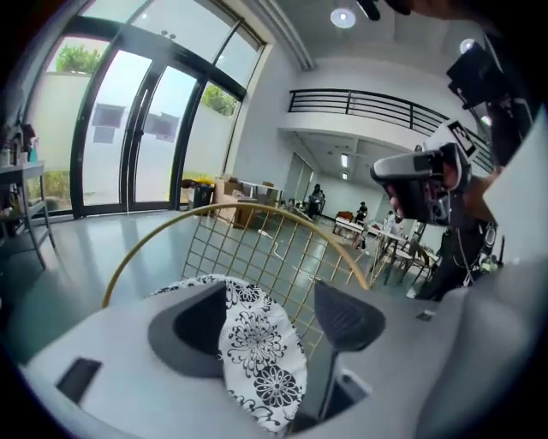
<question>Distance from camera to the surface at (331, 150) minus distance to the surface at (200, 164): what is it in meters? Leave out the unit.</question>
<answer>1.85</answer>
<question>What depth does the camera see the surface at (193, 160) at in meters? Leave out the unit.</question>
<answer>1.90</answer>
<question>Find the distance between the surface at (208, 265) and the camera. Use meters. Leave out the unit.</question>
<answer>1.04</answer>
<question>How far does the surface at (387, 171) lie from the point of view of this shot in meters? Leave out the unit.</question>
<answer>0.12</answer>
